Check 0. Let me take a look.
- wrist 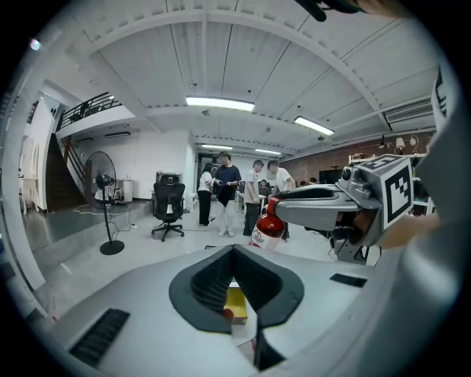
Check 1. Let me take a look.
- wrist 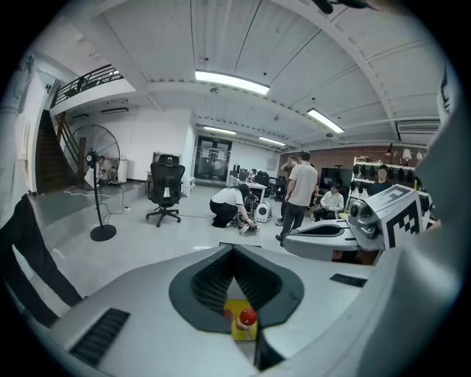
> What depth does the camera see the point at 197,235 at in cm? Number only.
167
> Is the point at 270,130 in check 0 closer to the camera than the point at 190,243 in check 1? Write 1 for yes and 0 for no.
0
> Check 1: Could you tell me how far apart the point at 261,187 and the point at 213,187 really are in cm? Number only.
299
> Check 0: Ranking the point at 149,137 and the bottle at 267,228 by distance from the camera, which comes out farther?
point at 149,137
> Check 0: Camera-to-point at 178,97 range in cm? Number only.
187
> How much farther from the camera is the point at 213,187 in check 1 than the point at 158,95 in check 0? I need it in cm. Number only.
364
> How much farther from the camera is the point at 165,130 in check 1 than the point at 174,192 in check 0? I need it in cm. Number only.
119
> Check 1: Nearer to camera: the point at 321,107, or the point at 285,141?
point at 321,107
